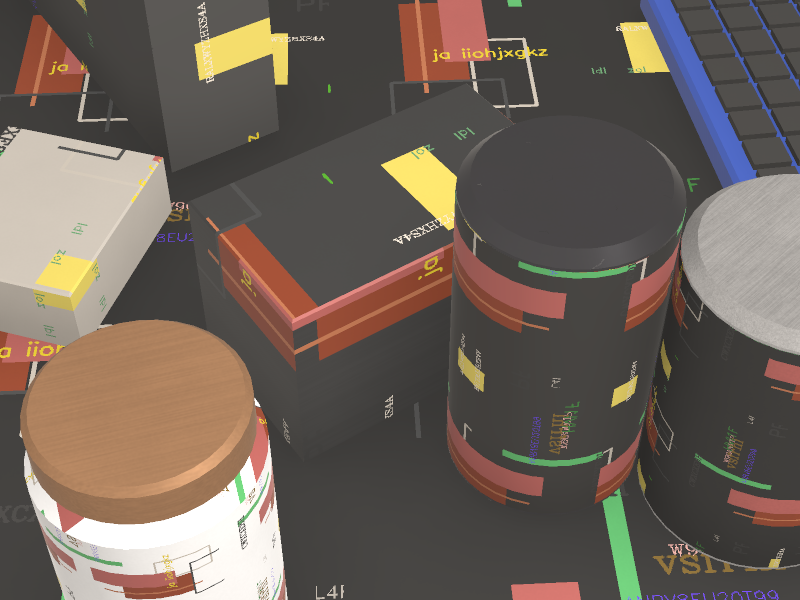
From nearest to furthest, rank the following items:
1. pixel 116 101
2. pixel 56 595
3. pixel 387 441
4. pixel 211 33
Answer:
pixel 56 595 < pixel 387 441 < pixel 211 33 < pixel 116 101

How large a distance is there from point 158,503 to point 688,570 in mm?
189

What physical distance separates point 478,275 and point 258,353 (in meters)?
0.104

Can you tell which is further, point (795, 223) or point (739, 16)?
point (739, 16)

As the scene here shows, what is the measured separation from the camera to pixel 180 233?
0.548 m

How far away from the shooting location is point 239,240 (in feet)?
1.444

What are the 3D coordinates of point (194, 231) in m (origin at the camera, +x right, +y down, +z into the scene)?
(-0.070, -0.023, 0.462)

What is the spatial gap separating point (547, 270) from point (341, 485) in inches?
5.20

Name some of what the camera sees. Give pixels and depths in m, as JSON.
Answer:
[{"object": "jar", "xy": [153, 468], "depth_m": 0.331}]

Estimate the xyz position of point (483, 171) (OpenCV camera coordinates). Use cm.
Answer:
(2.4, -3.7, 38.7)

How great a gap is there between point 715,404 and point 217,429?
0.146 meters

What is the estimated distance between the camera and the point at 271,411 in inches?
18.63

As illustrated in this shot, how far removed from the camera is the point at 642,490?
45.3 cm

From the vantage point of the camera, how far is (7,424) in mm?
479

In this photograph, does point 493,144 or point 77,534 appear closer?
point 77,534

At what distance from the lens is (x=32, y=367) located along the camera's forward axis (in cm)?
49.7

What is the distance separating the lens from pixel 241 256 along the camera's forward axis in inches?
17.12

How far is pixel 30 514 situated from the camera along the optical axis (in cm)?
45.2
